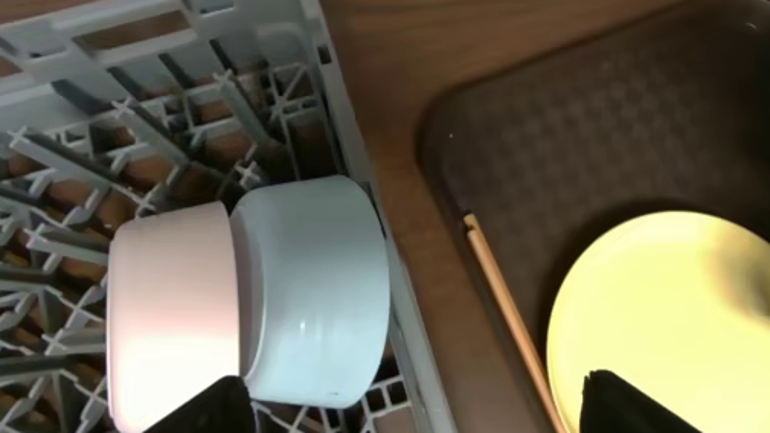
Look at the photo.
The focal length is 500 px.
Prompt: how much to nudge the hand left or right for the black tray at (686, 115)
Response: The left-right offset of the black tray at (686, 115) with respect to the end effector is 203 mm right.

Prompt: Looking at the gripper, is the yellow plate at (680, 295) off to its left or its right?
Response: In the photo, the yellow plate at (680, 295) is found to the right of the gripper.

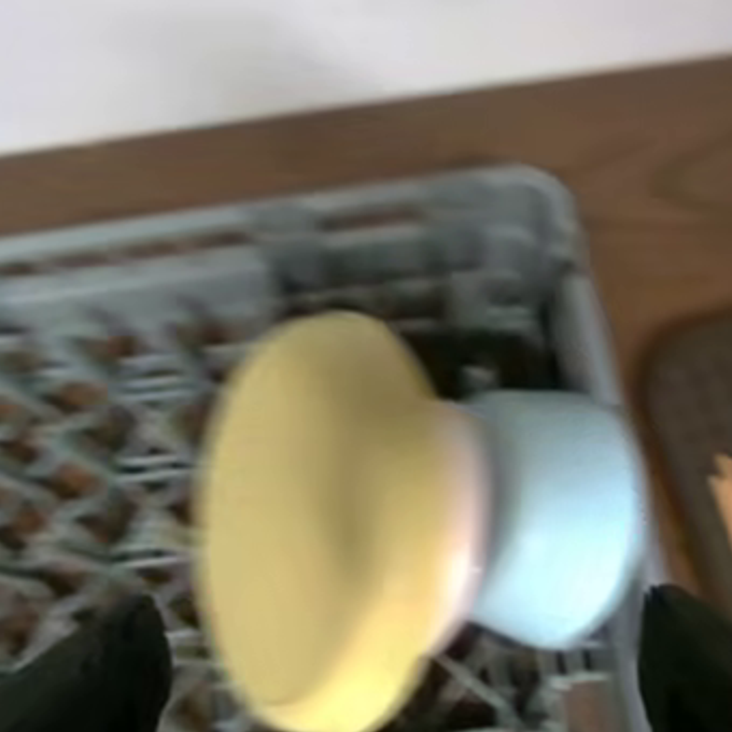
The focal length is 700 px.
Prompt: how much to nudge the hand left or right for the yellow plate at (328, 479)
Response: The left-right offset of the yellow plate at (328, 479) with respect to the end effector is 23 mm left.

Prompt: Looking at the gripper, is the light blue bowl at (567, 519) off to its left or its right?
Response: In the photo, the light blue bowl at (567, 519) is found to the right of the gripper.

